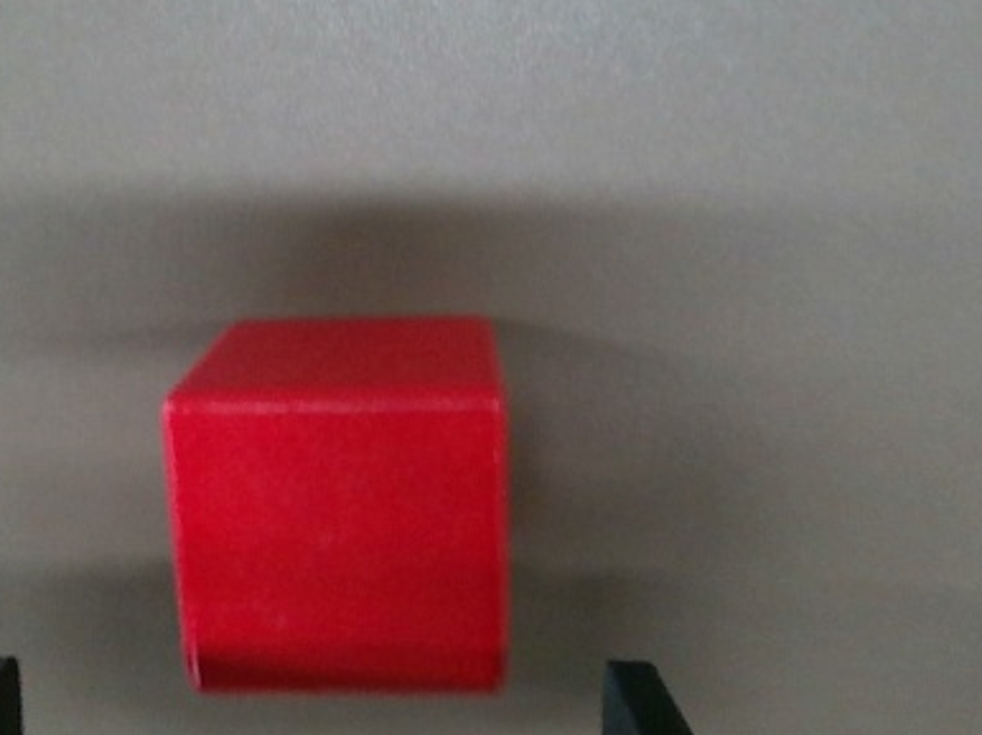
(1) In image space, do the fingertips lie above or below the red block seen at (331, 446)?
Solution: below
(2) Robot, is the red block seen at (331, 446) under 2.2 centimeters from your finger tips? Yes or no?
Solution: no
